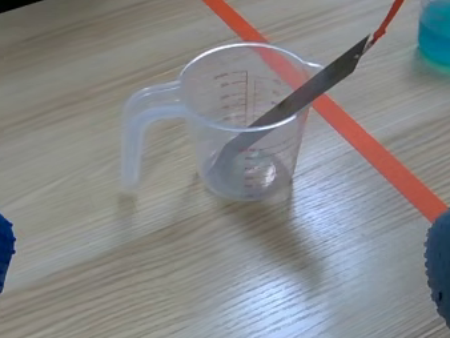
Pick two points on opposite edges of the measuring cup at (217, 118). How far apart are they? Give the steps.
Real size ~ 12.1 cm
Endpoints: (124, 111), (304, 126)
Apparent size = sqrt((304 - 124)**2 + (126 - 111)**2) = 181 px
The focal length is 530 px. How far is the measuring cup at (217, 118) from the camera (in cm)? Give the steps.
Distance = focal length * real size / apparent size = 530 * 12.1 / 181 = 35.4 cm
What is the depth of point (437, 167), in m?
0.397
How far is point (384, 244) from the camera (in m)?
0.359
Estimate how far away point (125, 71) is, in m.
0.517
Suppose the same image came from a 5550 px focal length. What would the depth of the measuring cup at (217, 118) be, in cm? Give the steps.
Distance = focal length * real size / apparent size = 5550 * 12.1 / 181 = 371.0 cm
